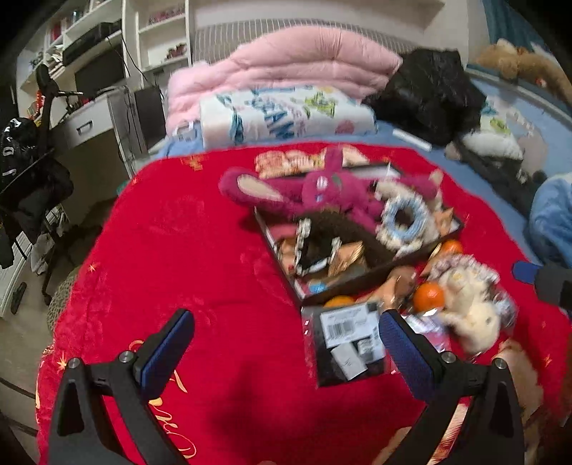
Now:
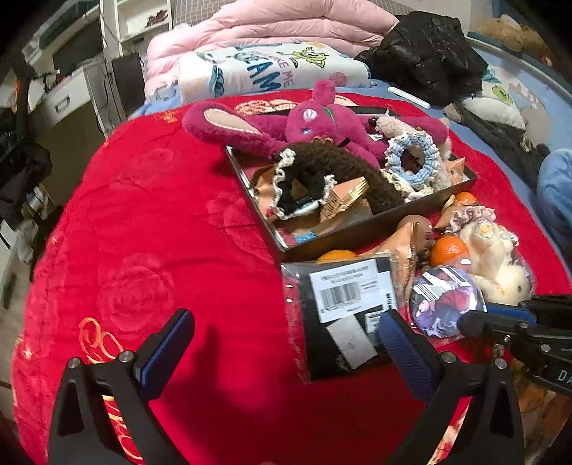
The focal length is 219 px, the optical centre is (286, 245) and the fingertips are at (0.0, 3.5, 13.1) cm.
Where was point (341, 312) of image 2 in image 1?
[341, 340]
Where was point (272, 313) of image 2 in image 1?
[293, 342]
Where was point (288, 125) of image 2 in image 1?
[304, 190]
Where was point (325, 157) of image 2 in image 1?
[332, 225]
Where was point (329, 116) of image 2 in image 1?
[337, 185]
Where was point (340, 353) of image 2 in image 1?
[339, 368]
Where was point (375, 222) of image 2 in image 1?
[369, 276]
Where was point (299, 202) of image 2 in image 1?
[313, 261]
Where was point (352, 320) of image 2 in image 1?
[349, 345]
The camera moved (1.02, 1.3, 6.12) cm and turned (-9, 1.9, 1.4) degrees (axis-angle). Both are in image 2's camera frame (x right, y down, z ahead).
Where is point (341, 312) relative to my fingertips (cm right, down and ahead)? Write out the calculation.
Match in image 1: (341, 340)
Lens distortion: too large to triangulate
Depth: about 12.3 cm
Right of the camera: about 3.2 cm
Down from the camera: about 3.9 cm
From the fingertips = (right, down, depth) - fingertips = (3.2, 3.9, 12.3) - (0.0, 3.5, 13.1) = (3.2, 0.4, -0.8) cm
Would the fingertips close on that exact spot? maybe
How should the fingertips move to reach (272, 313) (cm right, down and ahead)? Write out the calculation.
Match in image 1: (293, 342)
Lens distortion: too large to triangulate
Depth: about 14.2 cm
Right of the camera = (x - centre x) * depth / focal length = (272 - 286) * 14.2 / 219 = -0.9 cm
Down from the camera = (y - centre y) * depth / focal length = (313 - 245) * 14.2 / 219 = 4.4 cm
From the fingertips = (right, down, depth) - fingertips = (-0.9, 4.4, 14.2) - (0.0, 3.5, 13.1) = (-0.9, 0.9, 1.1) cm
Would the fingertips close on that exact spot? maybe
